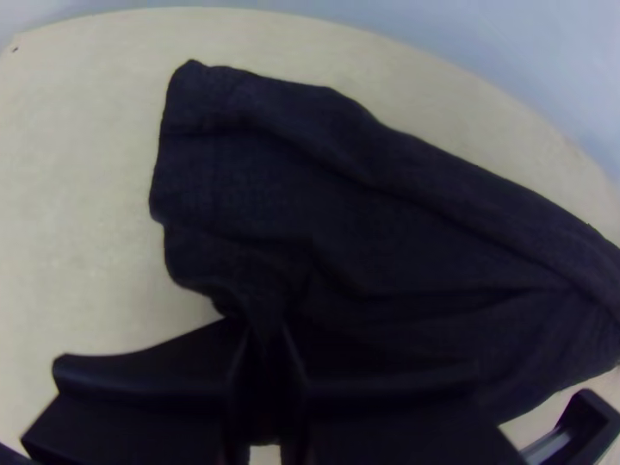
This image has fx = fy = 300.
the spot at pixel <81, 353> observed depth	9.8 cm.
the spot at pixel <91, 305> observed depth	10.5 cm.
the spot at pixel <180, 116> observed depth	13.4 cm.
the spot at pixel <430, 297> observed depth	14.3 cm.
the spot at pixel <247, 242> observed depth	12.9 cm.
the spot at pixel <164, 338> observed depth	11.0 cm.
sensor-to-spot at pixel <102, 134> distance	12.5 cm.
distance the spot at pixel <180, 116> to the spot at pixel <164, 338>	10.9 cm.
